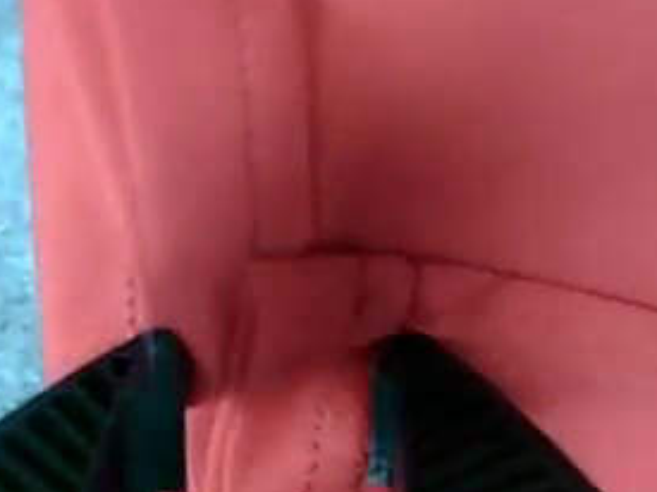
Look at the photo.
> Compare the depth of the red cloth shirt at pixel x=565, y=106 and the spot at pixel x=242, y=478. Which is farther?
The spot at pixel x=242, y=478 lies farther out.
